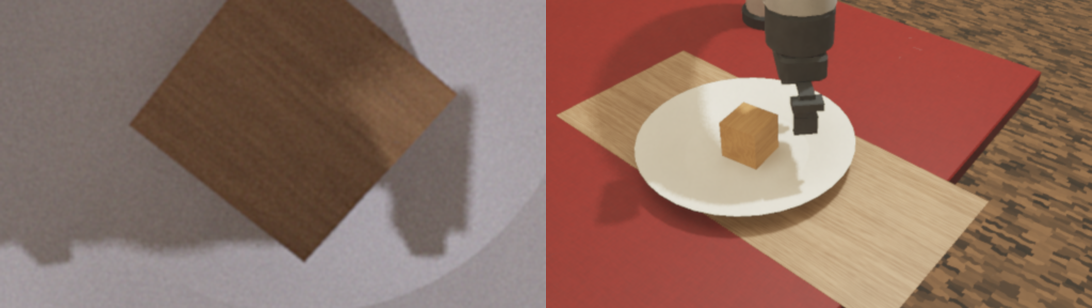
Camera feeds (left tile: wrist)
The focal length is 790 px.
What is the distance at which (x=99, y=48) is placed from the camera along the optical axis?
8.34 inches

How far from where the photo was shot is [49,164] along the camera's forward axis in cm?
22.0

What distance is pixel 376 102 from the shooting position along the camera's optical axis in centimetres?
16.4

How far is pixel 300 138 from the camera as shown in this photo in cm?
16.7

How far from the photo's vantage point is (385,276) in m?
0.227

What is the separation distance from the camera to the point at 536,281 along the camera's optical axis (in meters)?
0.221

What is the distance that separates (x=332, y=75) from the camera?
163 mm

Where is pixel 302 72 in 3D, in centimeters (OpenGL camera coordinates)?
(0.6, 1.7, -16.3)

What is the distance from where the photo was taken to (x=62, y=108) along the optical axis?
0.709ft

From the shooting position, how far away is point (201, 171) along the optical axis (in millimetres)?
169
